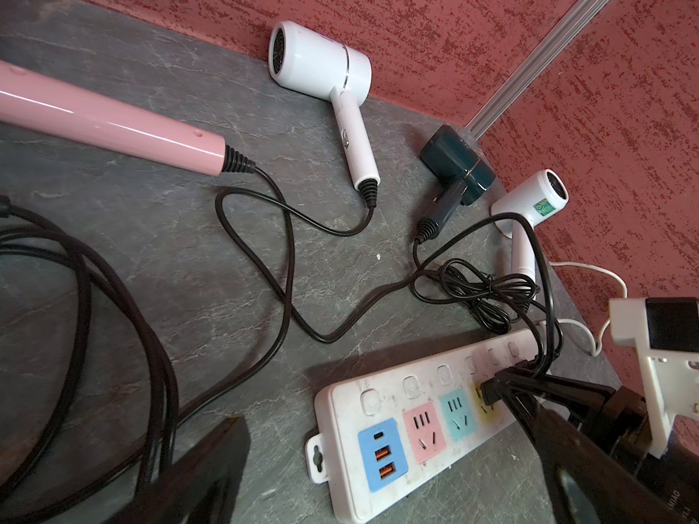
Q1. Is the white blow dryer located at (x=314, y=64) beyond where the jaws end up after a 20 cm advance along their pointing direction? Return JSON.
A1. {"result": true}

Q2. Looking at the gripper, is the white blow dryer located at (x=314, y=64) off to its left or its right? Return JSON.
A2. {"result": "left"}

